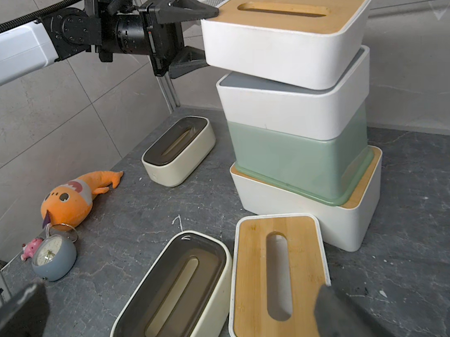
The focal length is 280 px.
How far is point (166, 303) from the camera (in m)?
0.392
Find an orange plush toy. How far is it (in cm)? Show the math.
Pixel: (66, 206)
Edges: (66, 183), (91, 207)
Size in the image = sqrt((91 - 66)^2 + (207 - 183)^2) = 35 px
Real size: about 8.3 cm
Distance = focal length * real size / size in the image = 280 * 8.3 / 35 = 66.4 cm
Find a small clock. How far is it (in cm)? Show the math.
Pixel: (55, 254)
Edges: (41, 243), (74, 261)
Size in the image = sqrt((74 - 41)^2 + (261 - 243)^2) = 38 px
Real size: about 8.4 cm
Distance = focal length * real size / size in the image = 280 * 8.4 / 38 = 61.9 cm
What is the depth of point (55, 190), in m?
0.675
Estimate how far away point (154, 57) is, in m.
0.410
